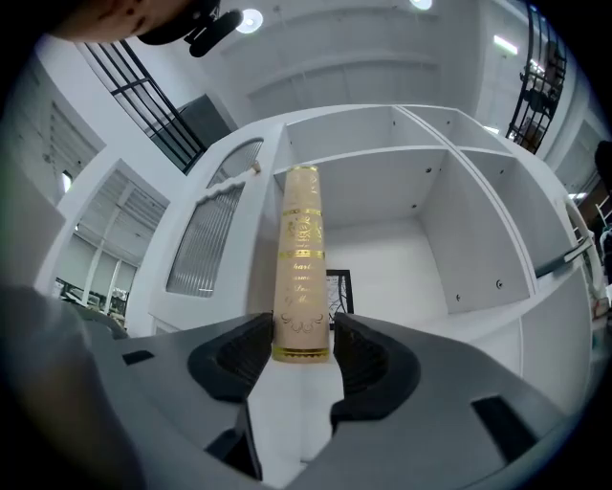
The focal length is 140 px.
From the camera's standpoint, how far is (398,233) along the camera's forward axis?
39.2 cm

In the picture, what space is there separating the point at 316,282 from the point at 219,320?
0.146 metres

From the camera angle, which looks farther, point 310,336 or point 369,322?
point 310,336

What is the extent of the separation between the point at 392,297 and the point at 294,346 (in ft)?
1.077

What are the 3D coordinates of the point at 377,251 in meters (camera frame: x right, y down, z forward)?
(0.207, 0.026, 0.388)

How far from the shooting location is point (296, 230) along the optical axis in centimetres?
12.3

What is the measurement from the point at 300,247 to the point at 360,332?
75 millimetres

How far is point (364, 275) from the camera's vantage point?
367mm

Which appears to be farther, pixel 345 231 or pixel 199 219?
pixel 345 231

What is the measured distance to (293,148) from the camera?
0.483 meters

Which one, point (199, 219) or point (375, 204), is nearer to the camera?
point (199, 219)

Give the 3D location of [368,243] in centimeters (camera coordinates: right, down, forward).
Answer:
(18.9, 0.4, 40.6)

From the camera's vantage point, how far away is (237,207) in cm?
25.3

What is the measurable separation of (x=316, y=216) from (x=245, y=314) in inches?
5.56

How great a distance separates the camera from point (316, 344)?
0.094 metres

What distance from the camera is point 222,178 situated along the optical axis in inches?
14.68

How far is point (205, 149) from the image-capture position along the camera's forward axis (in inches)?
78.53

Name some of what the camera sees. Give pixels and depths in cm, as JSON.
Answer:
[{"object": "shelf", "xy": [398, 274], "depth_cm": 34.0}, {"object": "upright book", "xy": [301, 238], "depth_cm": 12.1}]
